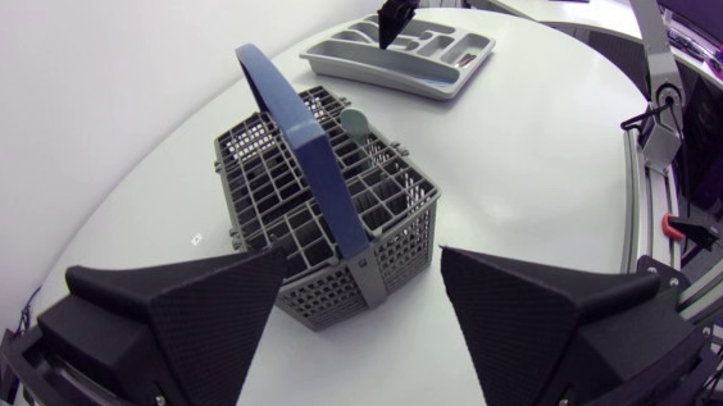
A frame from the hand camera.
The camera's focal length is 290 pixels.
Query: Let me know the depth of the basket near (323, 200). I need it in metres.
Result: about 0.150 metres
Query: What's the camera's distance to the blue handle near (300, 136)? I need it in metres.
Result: about 0.126 metres
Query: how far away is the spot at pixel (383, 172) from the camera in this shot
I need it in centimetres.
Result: about 22.5 centimetres
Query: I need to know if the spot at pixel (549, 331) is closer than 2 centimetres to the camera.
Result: nope
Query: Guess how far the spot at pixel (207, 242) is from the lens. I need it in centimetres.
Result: about 36.6 centimetres
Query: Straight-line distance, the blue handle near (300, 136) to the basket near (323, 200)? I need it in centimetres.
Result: about 3.8 centimetres
